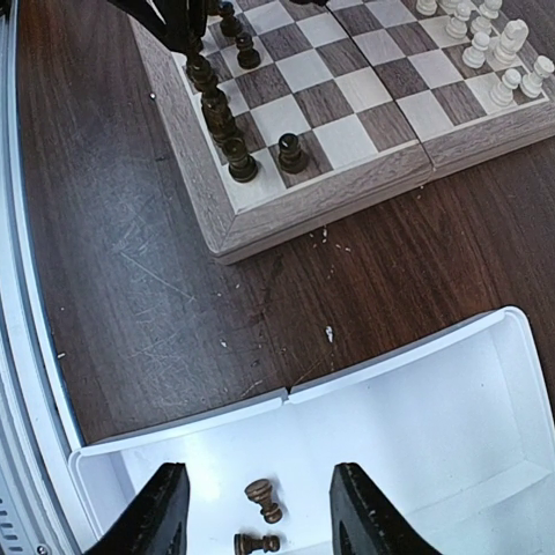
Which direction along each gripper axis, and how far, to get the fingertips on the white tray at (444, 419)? Right 11.2 centimetres, then down 7.5 centimetres, then forward 9.1 centimetres.
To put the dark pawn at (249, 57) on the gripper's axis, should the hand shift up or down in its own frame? Up.
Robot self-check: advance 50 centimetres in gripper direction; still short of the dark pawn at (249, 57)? No.
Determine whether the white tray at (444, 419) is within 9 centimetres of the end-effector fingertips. No.
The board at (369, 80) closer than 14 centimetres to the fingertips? No.
